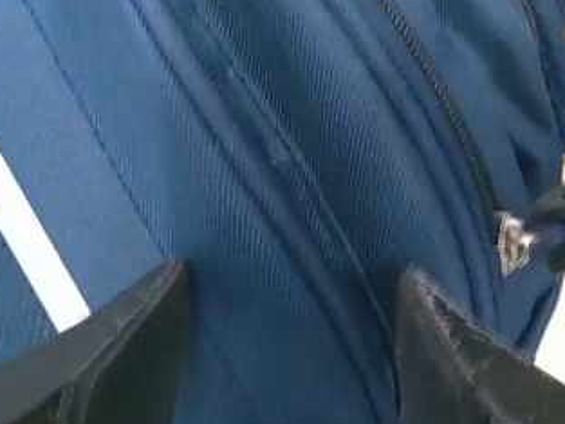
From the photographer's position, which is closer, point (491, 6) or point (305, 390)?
point (305, 390)

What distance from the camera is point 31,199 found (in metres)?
0.146

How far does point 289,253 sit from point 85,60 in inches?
2.18

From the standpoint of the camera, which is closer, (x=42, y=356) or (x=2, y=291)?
(x=42, y=356)

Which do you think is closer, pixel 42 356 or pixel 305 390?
pixel 42 356

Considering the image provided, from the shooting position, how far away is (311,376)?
0.144 m

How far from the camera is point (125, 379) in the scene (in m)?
0.100

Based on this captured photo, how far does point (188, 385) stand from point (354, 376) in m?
0.033

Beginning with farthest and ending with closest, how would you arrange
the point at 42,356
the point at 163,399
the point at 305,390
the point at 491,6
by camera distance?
the point at 491,6 > the point at 305,390 > the point at 163,399 > the point at 42,356

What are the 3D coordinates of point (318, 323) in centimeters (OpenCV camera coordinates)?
(0.7, 2.2, 14.3)

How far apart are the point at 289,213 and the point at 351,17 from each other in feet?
0.136

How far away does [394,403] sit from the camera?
0.480 feet

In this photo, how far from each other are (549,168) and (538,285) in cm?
3.2

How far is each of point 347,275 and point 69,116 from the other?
0.064m

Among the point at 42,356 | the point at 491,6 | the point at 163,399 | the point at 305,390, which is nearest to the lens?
the point at 42,356

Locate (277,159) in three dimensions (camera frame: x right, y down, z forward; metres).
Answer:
(-0.001, -0.011, 0.140)

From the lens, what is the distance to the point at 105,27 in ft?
0.452

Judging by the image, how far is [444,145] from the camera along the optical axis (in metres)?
0.149

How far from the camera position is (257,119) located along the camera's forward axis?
0.139 meters

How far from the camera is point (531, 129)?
17.4 centimetres

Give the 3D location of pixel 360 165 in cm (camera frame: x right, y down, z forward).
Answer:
(1.6, -1.0, 14.0)

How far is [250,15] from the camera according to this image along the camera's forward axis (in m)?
0.137
